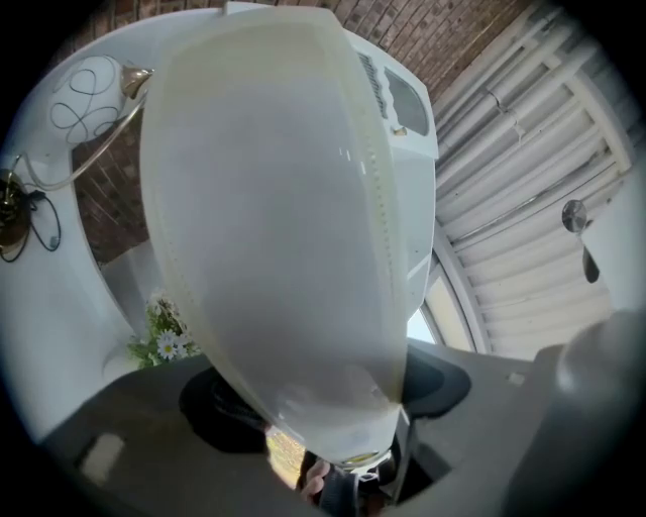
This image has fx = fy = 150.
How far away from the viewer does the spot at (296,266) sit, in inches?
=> 2.4 in.
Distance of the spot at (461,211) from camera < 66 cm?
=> nope
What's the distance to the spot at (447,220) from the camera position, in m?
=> Approximately 1.219 m.
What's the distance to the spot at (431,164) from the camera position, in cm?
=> Its depth is about 42.9 cm.
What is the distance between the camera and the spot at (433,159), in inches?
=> Close to 16.3 in.
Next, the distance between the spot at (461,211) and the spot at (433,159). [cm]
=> Close to 108.1 cm.
